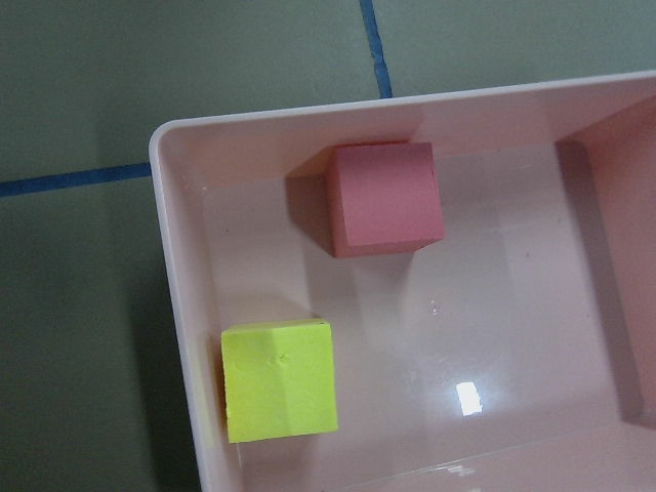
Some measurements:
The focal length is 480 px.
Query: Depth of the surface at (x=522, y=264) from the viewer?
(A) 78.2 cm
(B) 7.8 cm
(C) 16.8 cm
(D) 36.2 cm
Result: D
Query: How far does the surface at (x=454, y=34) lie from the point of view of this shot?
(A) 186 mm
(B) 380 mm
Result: B
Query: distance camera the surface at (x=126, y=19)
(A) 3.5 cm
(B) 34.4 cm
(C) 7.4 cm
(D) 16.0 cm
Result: B
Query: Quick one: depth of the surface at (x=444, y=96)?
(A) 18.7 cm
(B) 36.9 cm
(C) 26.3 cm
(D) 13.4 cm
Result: C
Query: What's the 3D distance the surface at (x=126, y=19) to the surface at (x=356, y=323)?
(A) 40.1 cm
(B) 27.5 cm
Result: B
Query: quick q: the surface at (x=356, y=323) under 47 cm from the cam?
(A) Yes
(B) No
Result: A
